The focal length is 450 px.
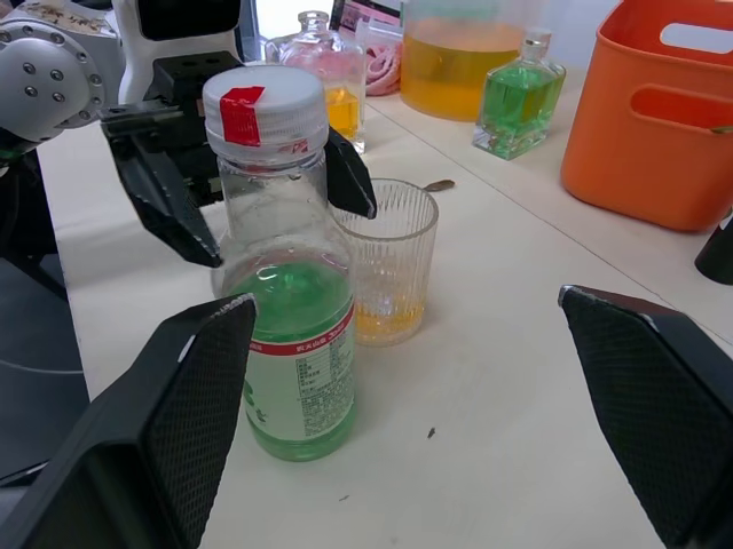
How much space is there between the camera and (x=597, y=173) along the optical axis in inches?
16.55

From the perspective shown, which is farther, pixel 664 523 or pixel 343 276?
pixel 343 276

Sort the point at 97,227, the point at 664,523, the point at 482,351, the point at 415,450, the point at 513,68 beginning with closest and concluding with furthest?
the point at 664,523 < the point at 415,450 < the point at 482,351 < the point at 97,227 < the point at 513,68

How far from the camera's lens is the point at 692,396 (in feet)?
0.20

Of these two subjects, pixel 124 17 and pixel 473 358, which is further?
pixel 473 358

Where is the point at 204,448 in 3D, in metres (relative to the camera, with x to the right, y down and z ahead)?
(-0.026, 0.029, 0.072)

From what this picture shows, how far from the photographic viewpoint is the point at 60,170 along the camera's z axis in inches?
18.12

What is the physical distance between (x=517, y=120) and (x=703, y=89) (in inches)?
6.99

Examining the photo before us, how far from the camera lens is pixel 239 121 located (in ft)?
0.41

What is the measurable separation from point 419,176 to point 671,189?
231mm

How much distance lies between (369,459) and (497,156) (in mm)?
390

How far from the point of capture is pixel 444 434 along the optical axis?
0.26 metres

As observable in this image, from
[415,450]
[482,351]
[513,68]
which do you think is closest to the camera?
[415,450]

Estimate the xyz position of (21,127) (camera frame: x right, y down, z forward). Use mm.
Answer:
(-193, -80, 247)

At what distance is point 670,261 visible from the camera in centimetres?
38.3

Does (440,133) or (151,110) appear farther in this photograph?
(440,133)

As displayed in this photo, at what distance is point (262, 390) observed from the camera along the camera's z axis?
0.20 meters

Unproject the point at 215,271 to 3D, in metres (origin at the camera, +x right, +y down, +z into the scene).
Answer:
(-0.058, 0.000, 0.173)

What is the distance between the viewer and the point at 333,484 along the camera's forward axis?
9.24 inches

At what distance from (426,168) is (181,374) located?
454 millimetres

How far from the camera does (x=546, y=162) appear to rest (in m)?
0.51

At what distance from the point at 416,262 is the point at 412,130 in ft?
1.15
